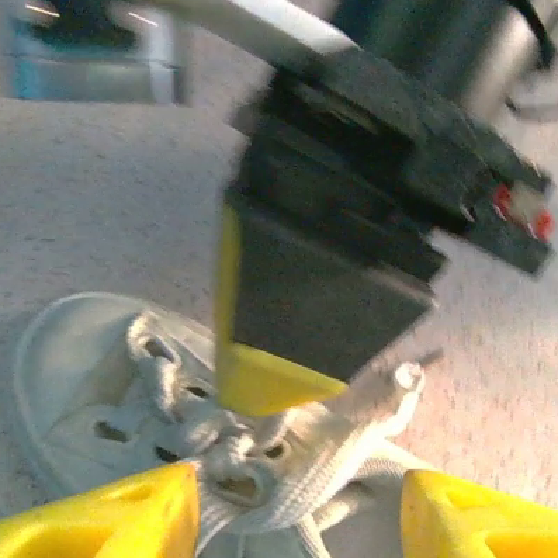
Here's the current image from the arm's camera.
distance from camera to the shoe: 166 millimetres
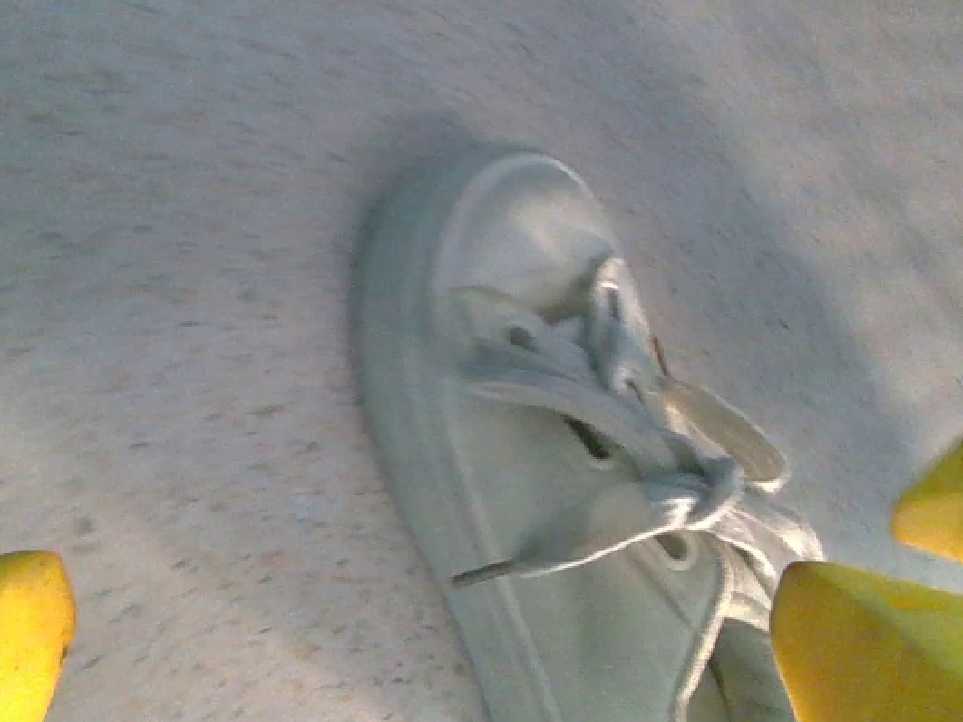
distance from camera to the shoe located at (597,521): 175 millimetres
